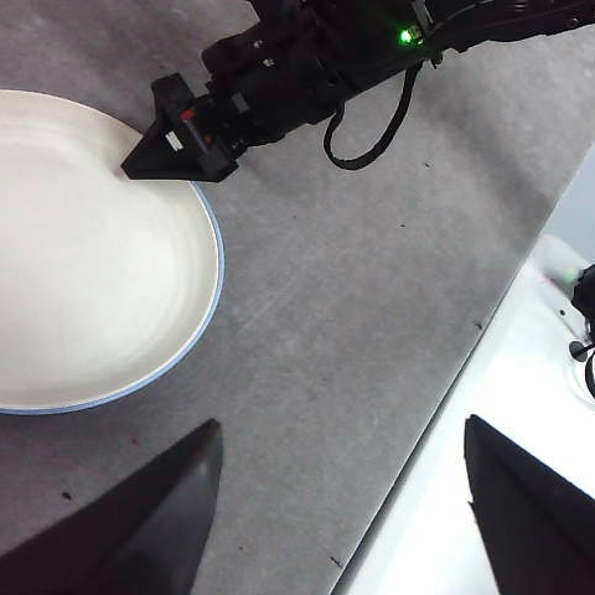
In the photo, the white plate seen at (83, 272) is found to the left of the gripper.
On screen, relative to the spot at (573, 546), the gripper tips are higher.
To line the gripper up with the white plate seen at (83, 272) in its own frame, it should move 157 mm to the left and 33 mm down.
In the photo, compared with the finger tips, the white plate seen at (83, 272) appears higher.
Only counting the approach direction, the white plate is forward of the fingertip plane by 217 mm.
